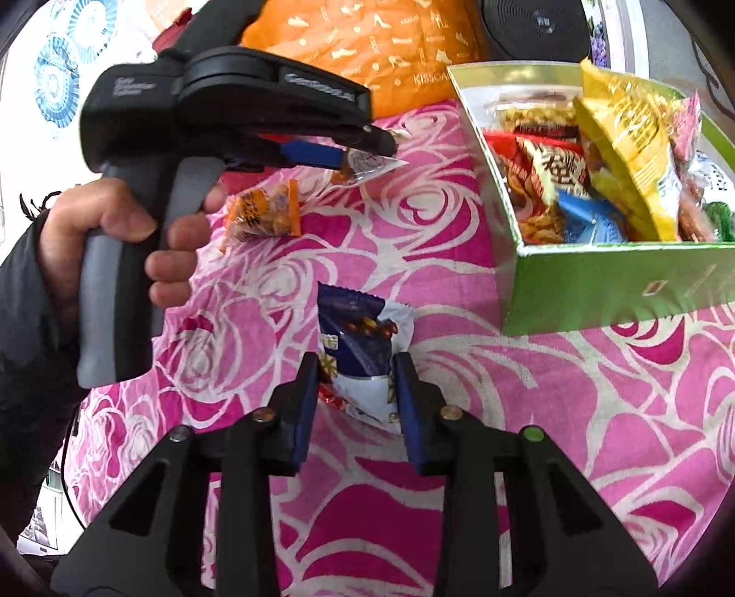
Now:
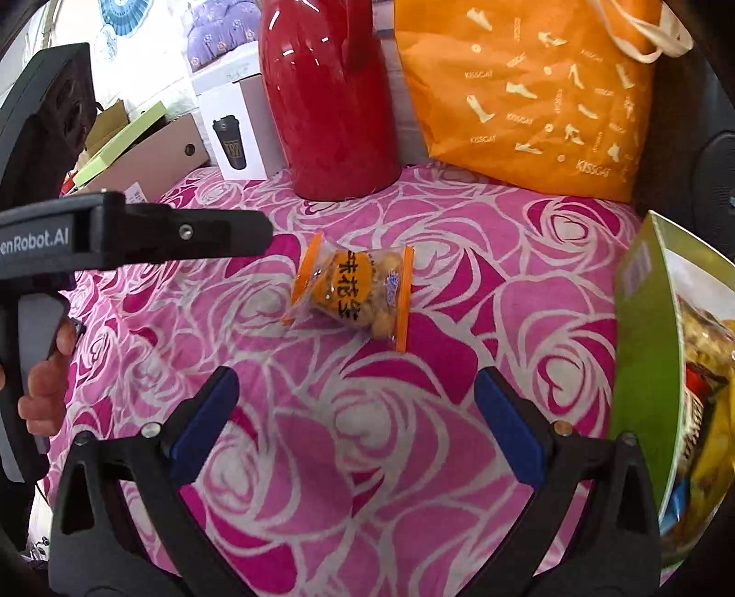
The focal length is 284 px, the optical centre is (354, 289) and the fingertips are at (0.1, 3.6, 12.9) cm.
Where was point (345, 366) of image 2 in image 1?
[264, 260]
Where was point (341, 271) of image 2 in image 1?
[243, 200]
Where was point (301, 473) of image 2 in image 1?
[241, 336]
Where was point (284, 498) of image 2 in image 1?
[231, 358]
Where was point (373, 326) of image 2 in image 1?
[273, 227]
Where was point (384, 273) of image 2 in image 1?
[276, 197]
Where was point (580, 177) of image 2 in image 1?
[423, 88]
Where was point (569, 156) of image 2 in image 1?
[404, 77]
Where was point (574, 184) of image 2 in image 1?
[423, 95]
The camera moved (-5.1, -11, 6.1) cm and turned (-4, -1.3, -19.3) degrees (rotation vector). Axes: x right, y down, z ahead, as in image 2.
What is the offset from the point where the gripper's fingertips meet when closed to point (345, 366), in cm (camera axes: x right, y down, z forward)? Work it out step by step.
In image 1: (264, 260)
Lens distortion: small
Without the rotation = (264, 260) rotated by (4, 1.3, 19.3) degrees = (288, 213)
Shift in y = 213 - 366 = -153 px
Pixels from centre = 213 - 289 = -76 px
Depth = (focal length · move down - pixels from centre · move ahead) / shift = (284 · (-11) - (-76) · 6.1) / (-153) = (-3124 - (-463.6)) / (-153) = -2660.4 / (-153) = 17.4 cm
Right of the camera ≈ -0.6 cm
Down from the camera ≈ 4.9 cm
From the fingertips = (right, down, depth) - fingertips = (-0.6, 4.9, 17.4) - (0.1, 3.6, 12.9) = (-0.7, 1.3, 4.5) cm
Between the fingers? no
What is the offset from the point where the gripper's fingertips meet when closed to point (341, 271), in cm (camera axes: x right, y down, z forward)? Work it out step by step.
In image 1: (243, 200)
Lens distortion: too large to triangulate
Depth ≈ 16.6 cm
Right of the camera = (x - centre x) · depth / focal length = (341 - 354) · 16.6 / 284 = -0.8 cm
Down from the camera = (y - centre y) · depth / focal length = (271 - 289) · 16.6 / 284 = -1.1 cm
From the fingertips = (right, down, depth) - fingertips = (-0.8, -1.1, 16.6) - (0.1, 3.6, 12.9) = (-0.9, -4.7, 3.7) cm
Between the fingers? no
